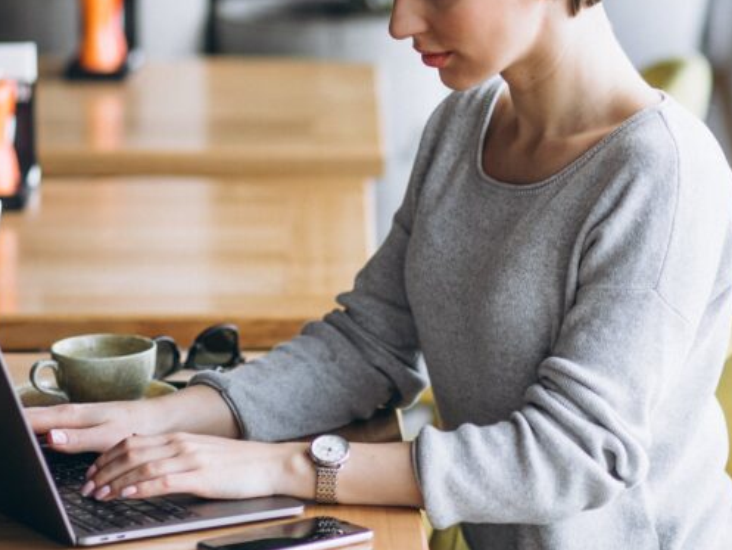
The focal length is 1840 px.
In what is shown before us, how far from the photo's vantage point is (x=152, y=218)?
280 centimetres

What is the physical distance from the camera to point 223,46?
14.6ft

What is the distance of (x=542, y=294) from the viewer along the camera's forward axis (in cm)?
177

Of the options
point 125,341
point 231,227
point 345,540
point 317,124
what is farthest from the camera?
point 317,124

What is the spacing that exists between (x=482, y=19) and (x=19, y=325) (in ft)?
2.75

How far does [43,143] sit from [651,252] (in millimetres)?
1681

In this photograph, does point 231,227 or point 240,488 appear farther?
point 231,227

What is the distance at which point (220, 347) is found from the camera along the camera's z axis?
6.93ft

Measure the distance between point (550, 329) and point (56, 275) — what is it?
0.94 meters

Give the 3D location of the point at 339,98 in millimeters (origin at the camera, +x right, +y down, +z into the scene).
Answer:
(-52, -348, 3619)

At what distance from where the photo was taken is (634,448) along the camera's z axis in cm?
167

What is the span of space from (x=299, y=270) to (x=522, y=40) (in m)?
0.82

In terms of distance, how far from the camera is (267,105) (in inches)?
139

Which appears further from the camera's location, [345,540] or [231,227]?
[231,227]

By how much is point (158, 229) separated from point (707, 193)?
1.19 meters

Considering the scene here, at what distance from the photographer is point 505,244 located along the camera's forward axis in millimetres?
1815

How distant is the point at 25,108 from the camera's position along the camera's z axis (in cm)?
284

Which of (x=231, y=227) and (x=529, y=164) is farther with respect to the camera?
(x=231, y=227)

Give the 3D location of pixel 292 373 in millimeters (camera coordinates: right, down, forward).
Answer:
(-77, 104, 1949)

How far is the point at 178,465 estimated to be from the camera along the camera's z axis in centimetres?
170

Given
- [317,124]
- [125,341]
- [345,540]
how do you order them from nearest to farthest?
1. [345,540]
2. [125,341]
3. [317,124]

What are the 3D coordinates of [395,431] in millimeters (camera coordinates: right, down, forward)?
(31, 165, 1952)

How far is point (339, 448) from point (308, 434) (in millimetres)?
201
